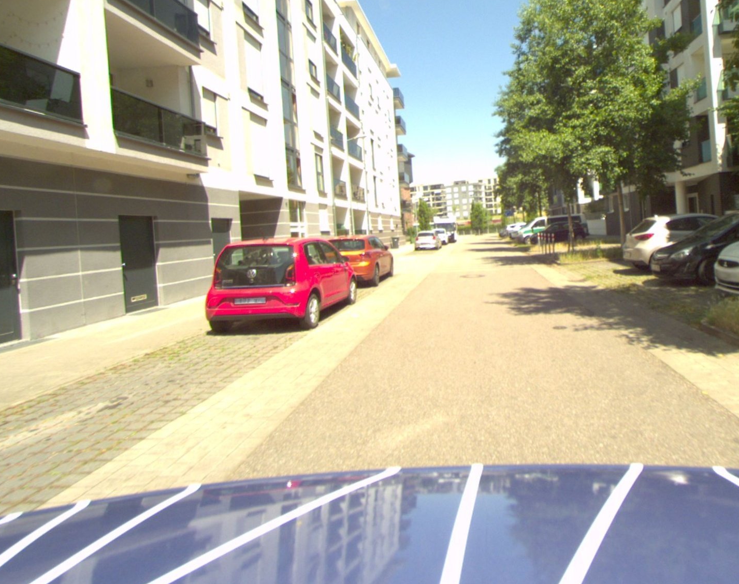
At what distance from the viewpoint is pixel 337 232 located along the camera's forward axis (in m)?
25.6

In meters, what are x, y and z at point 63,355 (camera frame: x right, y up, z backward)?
(-4.43, -0.88, -8.65)

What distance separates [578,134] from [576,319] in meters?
10.4

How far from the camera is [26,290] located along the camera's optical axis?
9.34 meters

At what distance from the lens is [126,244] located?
1168cm

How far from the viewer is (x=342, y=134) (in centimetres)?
2743

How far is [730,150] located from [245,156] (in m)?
18.9

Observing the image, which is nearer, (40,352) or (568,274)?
(40,352)

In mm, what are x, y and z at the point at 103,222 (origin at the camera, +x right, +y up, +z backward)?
(-5095, 1480, -10842)

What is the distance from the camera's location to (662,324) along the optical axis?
6.66 m

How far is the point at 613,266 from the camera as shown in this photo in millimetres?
14594

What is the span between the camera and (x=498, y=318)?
8.40 m

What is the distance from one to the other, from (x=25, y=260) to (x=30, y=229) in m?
0.52

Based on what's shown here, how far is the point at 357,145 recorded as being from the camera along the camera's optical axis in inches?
1284

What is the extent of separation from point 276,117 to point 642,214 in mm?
22242

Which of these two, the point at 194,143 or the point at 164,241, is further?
the point at 194,143

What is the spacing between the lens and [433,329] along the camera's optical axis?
7.78 metres

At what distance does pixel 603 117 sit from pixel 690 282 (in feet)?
27.3

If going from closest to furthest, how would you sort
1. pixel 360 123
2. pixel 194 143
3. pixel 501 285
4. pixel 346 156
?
pixel 501 285 < pixel 194 143 < pixel 346 156 < pixel 360 123

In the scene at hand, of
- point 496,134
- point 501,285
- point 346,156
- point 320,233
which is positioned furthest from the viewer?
point 496,134

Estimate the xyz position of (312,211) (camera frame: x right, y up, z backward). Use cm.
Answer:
(-235, 371, -2239)

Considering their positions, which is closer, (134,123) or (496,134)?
(134,123)

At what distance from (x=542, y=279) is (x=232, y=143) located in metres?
10.6
